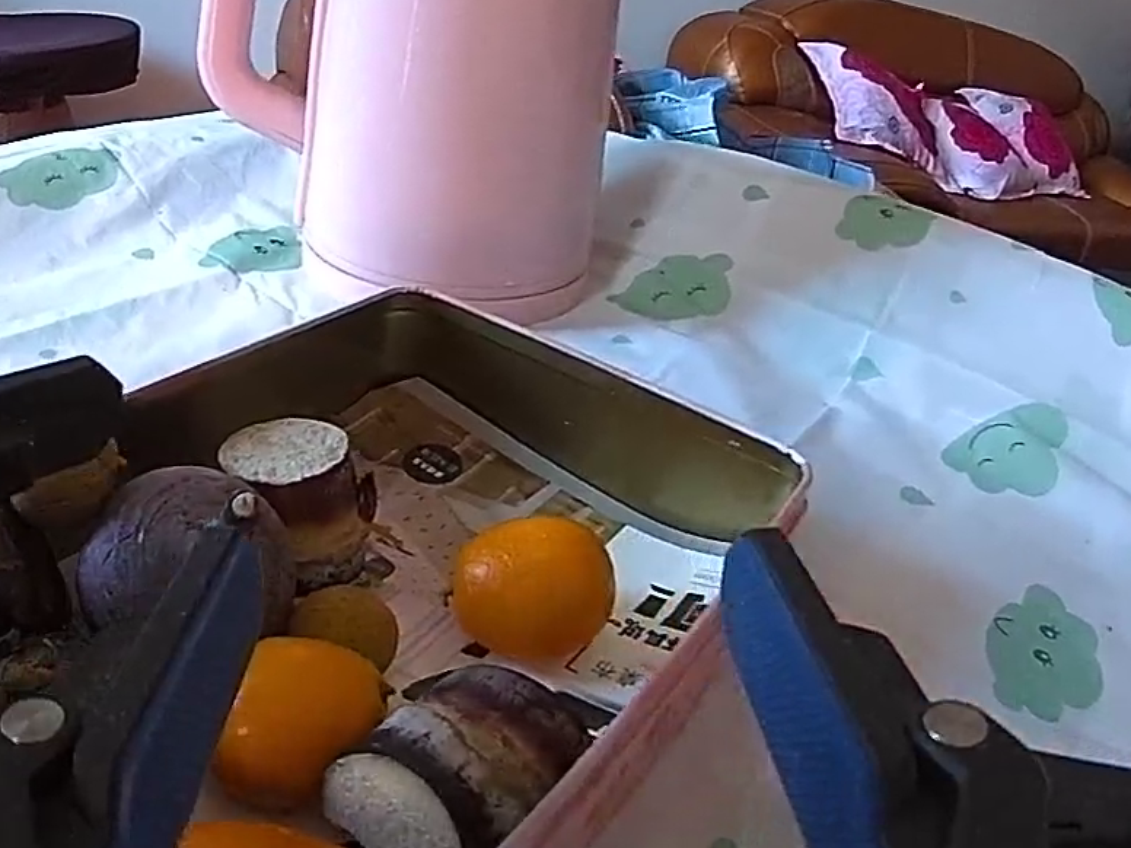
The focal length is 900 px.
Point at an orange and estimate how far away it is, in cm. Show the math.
Position in the image: (529, 579)
Edge pixels: (452, 588), (614, 588)
Apparent size = 614 - 452 = 162 px
Real size: about 3.9 cm
Distance = focal length * real size / apparent size = 900 * 3.9 / 162 = 21.7 cm
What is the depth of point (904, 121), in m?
2.22
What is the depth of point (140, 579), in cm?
16.9
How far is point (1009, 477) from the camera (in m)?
0.31
